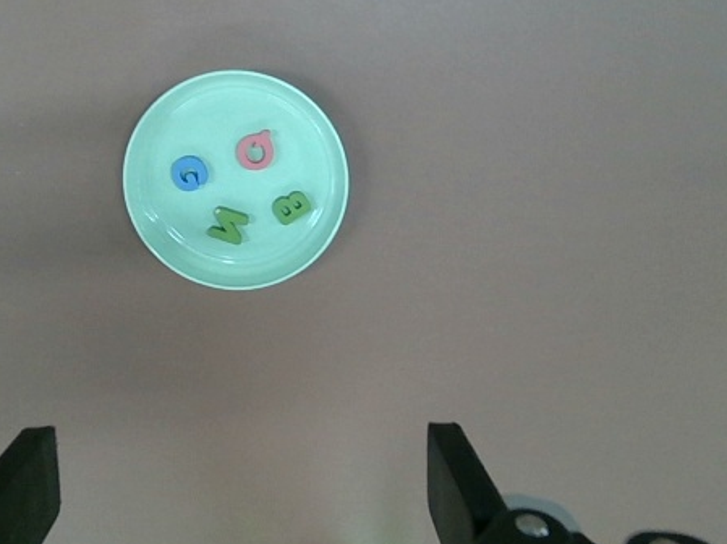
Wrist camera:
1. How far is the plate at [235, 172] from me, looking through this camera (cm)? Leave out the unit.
57.1
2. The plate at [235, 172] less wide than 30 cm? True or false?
True
